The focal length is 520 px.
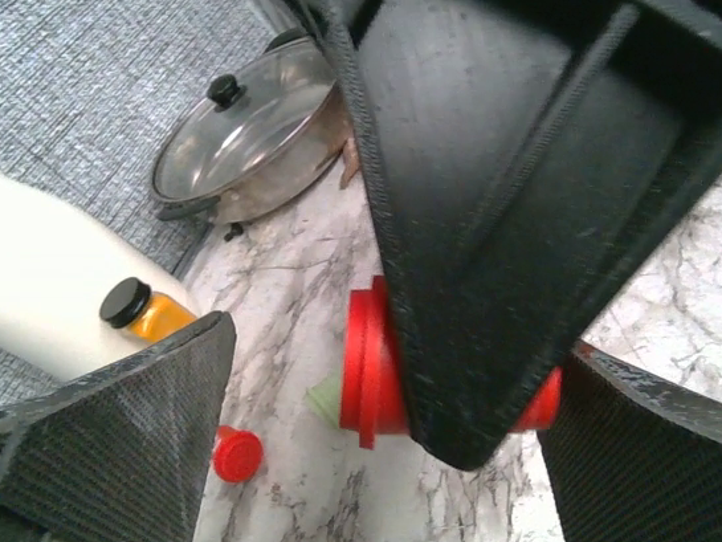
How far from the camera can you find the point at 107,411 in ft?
0.28

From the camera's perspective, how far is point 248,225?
60.3cm

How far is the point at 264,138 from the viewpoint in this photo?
0.68 meters

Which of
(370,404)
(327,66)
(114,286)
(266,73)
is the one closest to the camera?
(370,404)

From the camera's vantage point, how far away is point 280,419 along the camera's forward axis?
0.40 m

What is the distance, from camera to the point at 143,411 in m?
0.10

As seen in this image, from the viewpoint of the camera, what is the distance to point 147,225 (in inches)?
25.85

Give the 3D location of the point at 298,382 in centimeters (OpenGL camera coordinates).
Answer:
(-4.9, -8.8, -41.7)

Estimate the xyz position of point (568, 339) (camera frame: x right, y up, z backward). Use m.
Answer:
(0.037, -0.012, -0.091)

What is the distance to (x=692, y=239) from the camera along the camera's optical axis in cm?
31.8

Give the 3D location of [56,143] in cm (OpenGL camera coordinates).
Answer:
(-33.4, 14.0, -57.5)

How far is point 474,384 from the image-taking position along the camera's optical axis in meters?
0.09

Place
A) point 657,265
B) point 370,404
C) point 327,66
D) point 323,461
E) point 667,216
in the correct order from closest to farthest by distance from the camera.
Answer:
point 667,216, point 370,404, point 657,265, point 323,461, point 327,66

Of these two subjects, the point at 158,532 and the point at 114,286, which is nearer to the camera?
the point at 158,532

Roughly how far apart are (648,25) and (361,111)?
42 millimetres

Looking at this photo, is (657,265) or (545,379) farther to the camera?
(657,265)

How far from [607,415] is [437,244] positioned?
0.137 ft

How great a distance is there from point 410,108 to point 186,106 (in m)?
0.70

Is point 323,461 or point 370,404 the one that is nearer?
point 370,404

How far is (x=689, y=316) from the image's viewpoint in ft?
0.96

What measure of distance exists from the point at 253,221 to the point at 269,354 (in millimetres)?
201

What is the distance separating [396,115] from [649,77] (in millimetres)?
39

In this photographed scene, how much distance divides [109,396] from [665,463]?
87 millimetres
